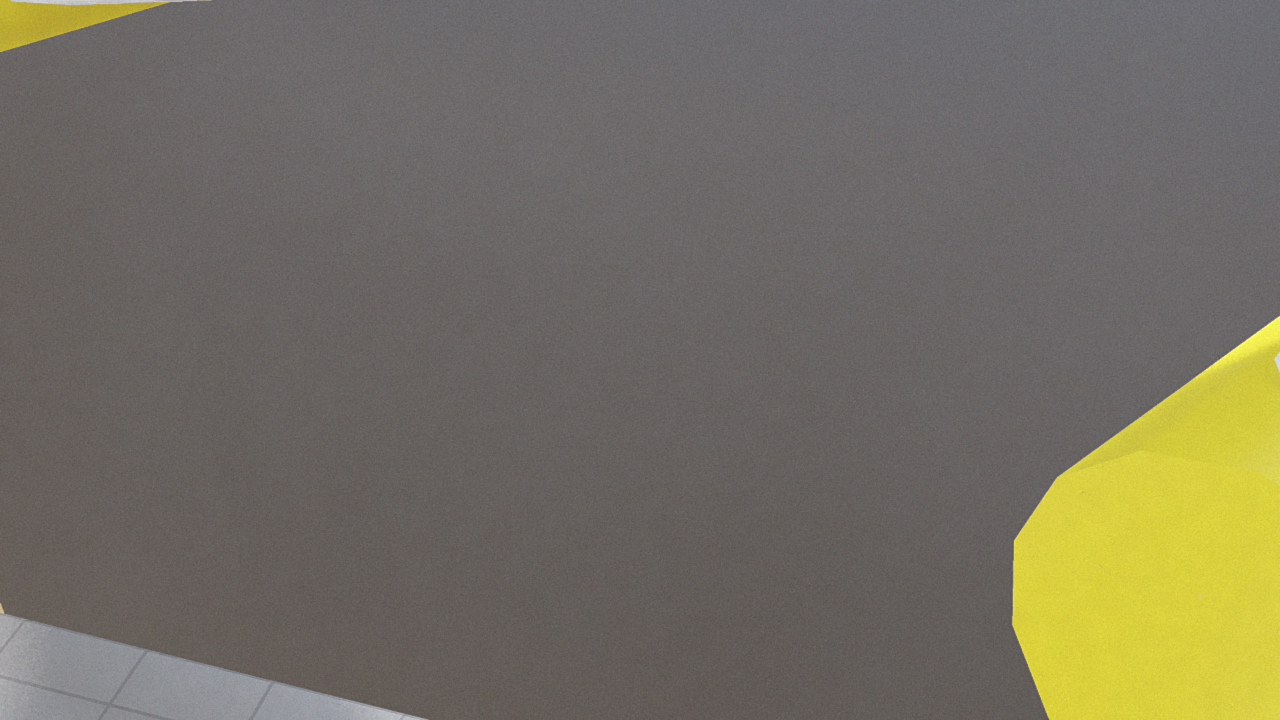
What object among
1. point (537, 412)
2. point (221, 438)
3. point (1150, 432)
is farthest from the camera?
point (221, 438)

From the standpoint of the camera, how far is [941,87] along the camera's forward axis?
1.637 ft

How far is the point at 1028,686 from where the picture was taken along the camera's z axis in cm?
66.9

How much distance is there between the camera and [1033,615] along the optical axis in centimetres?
19.2

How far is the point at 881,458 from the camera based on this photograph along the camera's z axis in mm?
609

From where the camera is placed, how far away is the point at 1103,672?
0.19 meters

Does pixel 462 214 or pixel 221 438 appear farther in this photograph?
pixel 221 438

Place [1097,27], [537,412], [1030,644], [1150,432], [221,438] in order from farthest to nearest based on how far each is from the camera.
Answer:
[221,438] → [537,412] → [1097,27] → [1030,644] → [1150,432]

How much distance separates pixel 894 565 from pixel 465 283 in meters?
0.23

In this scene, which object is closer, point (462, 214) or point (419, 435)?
point (462, 214)

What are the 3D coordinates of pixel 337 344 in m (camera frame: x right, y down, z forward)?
(-0.136, -0.007, 0.653)

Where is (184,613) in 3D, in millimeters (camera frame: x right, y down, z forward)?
(-255, 142, 816)

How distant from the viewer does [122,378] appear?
707 mm

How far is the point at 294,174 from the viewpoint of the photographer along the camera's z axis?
1.966 feet

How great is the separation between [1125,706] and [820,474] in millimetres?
438

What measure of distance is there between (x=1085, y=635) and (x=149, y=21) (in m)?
0.49

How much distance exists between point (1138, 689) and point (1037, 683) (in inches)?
0.68

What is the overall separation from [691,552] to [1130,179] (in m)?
0.27

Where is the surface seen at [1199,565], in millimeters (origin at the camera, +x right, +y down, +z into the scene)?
(64, 23, 166)

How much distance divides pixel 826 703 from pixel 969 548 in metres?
0.13

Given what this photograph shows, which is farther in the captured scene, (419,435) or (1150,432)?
(419,435)

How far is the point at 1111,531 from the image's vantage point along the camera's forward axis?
0.17 metres

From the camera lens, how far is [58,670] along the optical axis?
0.36 m
